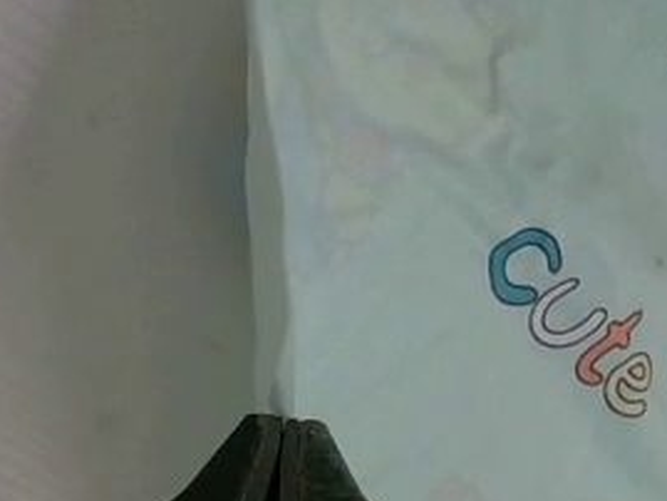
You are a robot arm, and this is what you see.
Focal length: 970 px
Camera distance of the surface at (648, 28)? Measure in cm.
About 31.9 centimeters.
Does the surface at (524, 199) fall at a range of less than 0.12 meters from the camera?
no
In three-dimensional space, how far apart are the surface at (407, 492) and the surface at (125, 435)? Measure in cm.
Looks like 8.6 centimeters.
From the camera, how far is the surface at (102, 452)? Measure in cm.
The surface at (102, 452) sits about 24.1 centimeters away.
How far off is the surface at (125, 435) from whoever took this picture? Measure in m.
0.244 meters from the camera.
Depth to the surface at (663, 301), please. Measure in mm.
Estimated at 332 millimeters.
